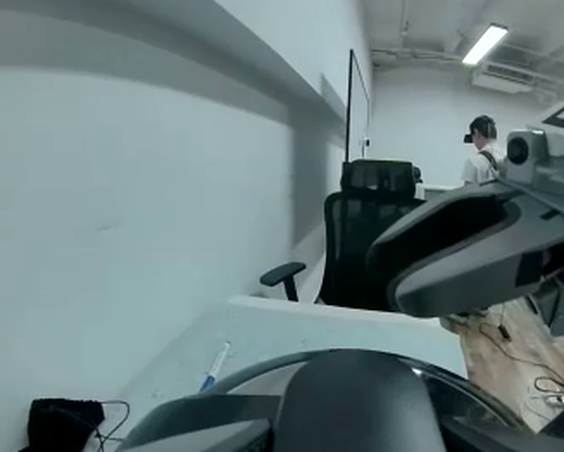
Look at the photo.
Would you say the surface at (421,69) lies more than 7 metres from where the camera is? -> No
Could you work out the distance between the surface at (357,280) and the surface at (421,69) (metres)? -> 4.773
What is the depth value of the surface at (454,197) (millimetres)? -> 149
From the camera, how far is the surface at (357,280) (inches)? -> 47.5
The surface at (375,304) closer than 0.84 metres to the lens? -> No
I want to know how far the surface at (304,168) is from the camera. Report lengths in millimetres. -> 1683
